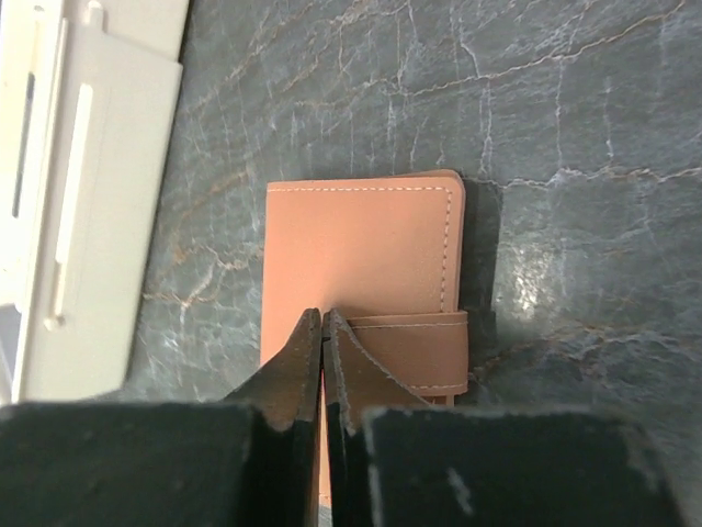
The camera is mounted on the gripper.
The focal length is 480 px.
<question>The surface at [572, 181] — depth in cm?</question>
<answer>12.2 cm.</answer>
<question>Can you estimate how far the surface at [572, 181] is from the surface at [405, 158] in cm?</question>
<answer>5.2 cm.</answer>
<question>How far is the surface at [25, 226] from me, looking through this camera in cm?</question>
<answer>28.3 cm.</answer>
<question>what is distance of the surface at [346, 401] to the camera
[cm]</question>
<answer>7.8 cm.</answer>
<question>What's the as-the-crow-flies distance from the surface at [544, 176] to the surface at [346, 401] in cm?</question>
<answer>8.4 cm.</answer>
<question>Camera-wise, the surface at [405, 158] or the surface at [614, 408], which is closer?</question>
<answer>The surface at [614, 408].</answer>
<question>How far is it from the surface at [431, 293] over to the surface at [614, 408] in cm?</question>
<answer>5.2 cm.</answer>
